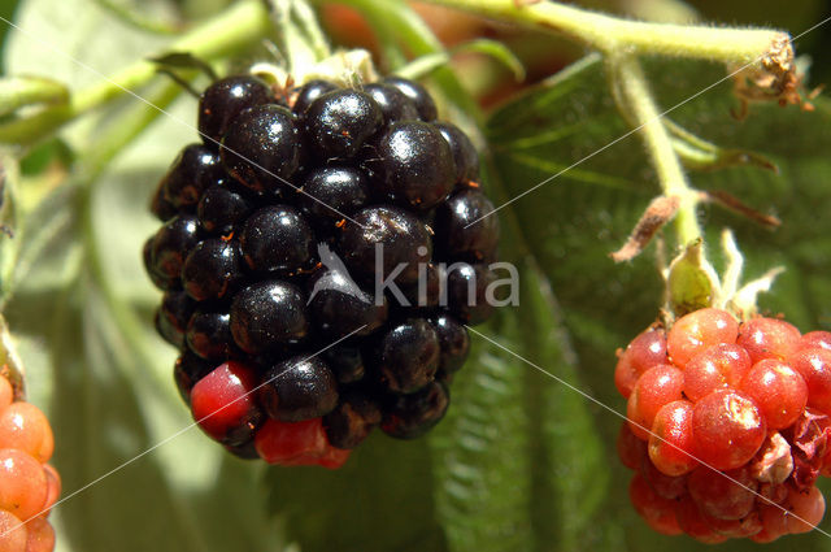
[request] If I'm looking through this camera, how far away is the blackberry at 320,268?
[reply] Around 72mm.
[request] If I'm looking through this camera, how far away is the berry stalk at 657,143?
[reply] Around 79mm.
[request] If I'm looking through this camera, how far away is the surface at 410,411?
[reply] Around 76mm.
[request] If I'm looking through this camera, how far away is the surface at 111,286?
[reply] Around 104mm.
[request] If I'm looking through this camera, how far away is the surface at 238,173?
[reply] Around 72mm.
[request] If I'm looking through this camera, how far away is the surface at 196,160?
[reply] Around 75mm.
